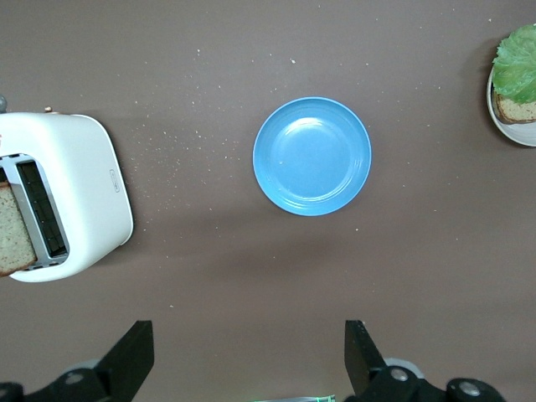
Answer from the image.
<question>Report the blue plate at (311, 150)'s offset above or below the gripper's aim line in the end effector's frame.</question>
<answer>12.0 centimeters up</answer>
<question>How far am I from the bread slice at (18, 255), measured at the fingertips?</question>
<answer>About 38.7 centimeters</answer>
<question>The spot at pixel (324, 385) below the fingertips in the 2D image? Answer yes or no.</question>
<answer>Yes</answer>
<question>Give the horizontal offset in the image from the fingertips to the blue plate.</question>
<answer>8.0 centimeters to the right</answer>
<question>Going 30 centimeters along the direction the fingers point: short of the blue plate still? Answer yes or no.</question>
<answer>Yes</answer>
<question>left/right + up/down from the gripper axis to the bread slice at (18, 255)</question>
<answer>30.6 centimeters to the left and 2.2 centimeters down</answer>
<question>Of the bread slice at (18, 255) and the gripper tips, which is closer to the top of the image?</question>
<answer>The bread slice at (18, 255)</answer>
